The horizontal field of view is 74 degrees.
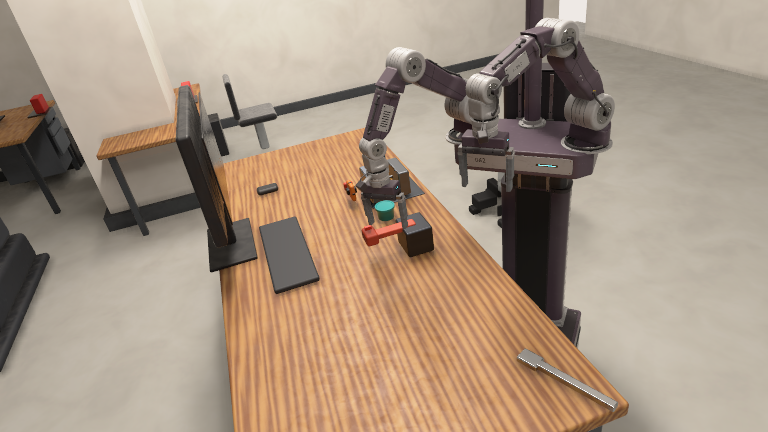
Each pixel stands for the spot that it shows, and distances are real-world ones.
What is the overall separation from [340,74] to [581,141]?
460.6 centimetres

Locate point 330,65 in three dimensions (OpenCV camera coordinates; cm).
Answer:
(-60.3, -169.6, 571.1)

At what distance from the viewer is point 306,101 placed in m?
5.722

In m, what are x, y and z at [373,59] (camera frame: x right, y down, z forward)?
(-0.121, -1.803, 5.838)

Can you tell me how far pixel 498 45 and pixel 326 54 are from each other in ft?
7.117

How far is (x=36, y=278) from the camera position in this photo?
11.124 feet

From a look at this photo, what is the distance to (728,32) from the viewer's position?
16.179ft

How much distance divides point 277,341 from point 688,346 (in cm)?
185.5

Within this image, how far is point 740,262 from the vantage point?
2690mm

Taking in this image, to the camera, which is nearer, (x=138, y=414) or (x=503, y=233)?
(x=503, y=233)

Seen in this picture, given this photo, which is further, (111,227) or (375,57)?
(375,57)

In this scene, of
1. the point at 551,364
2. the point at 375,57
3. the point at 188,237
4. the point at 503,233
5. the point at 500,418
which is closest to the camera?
the point at 500,418

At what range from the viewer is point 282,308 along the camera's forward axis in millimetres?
1664

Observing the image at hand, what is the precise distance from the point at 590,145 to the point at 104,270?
3.233m

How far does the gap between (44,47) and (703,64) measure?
589.6 centimetres

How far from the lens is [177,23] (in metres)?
5.031

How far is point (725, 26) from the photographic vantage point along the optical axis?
4943 mm

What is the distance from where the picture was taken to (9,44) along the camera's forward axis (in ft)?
15.330

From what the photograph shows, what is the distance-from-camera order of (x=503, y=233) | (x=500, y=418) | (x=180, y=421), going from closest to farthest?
(x=500, y=418) < (x=503, y=233) < (x=180, y=421)

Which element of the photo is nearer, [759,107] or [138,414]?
[138,414]

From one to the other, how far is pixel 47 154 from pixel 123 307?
2437 mm

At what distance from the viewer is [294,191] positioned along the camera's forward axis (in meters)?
2.363

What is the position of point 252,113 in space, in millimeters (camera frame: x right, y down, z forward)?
(-1100, -858, 4240)
